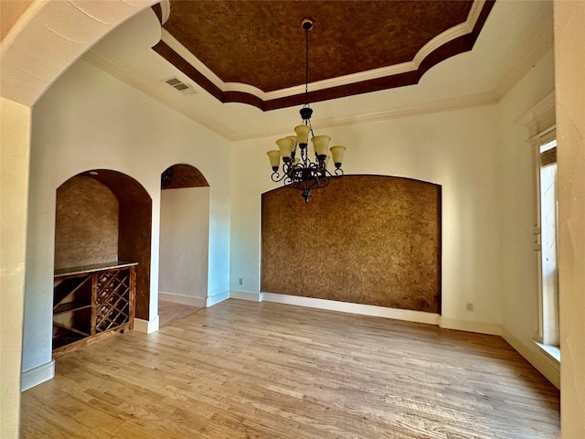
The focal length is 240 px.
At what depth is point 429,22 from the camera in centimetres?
240

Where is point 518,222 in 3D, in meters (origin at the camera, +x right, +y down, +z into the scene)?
(2.67, 0.04, 2.86)

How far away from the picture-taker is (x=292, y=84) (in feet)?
11.4

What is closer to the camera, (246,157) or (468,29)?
(468,29)

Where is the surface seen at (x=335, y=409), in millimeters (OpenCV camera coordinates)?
(343, 1531, 1953)

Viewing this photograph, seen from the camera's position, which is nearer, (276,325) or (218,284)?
(276,325)

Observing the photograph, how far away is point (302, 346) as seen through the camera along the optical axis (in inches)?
116

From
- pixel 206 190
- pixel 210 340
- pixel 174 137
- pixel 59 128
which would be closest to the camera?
pixel 59 128

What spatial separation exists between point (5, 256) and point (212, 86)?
9.57 feet

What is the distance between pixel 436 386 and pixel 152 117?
177 inches

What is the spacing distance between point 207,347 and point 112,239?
211 centimetres

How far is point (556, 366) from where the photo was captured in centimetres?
220

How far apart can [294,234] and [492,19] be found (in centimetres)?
356

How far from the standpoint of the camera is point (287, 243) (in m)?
4.55

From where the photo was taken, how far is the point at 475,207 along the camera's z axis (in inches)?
133

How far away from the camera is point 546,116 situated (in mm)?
2377

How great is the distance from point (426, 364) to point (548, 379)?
1.04 metres

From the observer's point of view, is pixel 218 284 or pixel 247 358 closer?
pixel 247 358

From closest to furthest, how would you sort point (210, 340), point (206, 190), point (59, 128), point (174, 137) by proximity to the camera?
point (59, 128) < point (210, 340) < point (174, 137) < point (206, 190)

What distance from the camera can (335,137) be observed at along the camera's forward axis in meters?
4.14

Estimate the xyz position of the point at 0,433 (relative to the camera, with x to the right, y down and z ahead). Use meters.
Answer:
(-1.55, 1.14, 1.28)

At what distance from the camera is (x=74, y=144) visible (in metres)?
2.49

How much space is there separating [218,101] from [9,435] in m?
3.69
